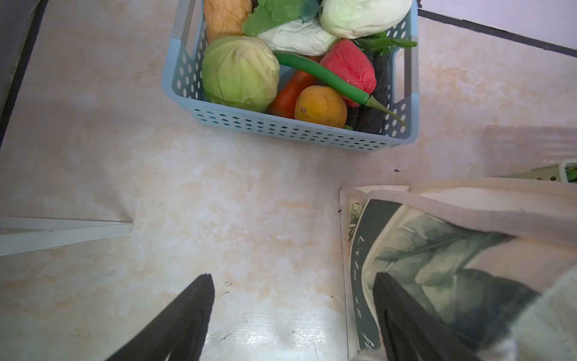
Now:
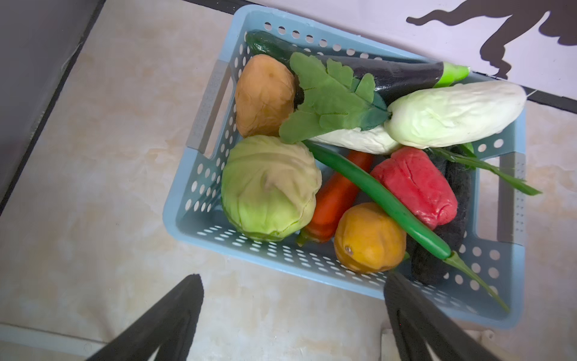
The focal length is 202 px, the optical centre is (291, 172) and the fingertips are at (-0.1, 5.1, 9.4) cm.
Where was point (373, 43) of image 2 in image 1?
out of view
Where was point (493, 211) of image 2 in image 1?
[402, 80]
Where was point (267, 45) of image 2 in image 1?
out of view
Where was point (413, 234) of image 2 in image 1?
[345, 92]
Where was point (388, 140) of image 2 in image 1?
[326, 36]
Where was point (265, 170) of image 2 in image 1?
[234, 49]
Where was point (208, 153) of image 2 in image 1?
[189, 50]
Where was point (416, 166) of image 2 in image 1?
[345, 49]
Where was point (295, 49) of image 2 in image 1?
out of view
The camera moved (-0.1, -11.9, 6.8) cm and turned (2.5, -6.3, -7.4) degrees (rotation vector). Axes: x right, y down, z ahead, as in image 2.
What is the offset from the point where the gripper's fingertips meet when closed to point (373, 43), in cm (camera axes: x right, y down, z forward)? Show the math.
Same point in image 1: out of view, so can't triangulate
Depth ≈ 19.6 cm
Right of the camera ≈ 7.9 cm
Down from the camera ≈ -11.7 cm
From the fingertips = (right, down, depth) - fingertips = (7.9, -11.7, 19.6) - (-0.1, 5.1, 9.4) = (8.0, -16.8, 10.2) cm
Between the fingers? no
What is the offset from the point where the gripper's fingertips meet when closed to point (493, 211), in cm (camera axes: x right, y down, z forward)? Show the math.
Same point in image 1: (402, 80)
Lens distortion: small, but non-square pixels can throw off triangulation
Depth ≈ 19.9 cm
Right of the camera = (x - centre x) · depth / focal length = (493 - 291) · 19.9 / 202 = 19.9 cm
Down from the camera = (y - centre y) · depth / focal length = (211 - 172) · 19.9 / 202 = 3.8 cm
From the fingertips = (right, down, depth) - fingertips = (19.9, 3.8, 19.9) - (-0.1, 5.1, 9.4) = (20.0, -1.3, 10.5) cm
Between the fingers? no
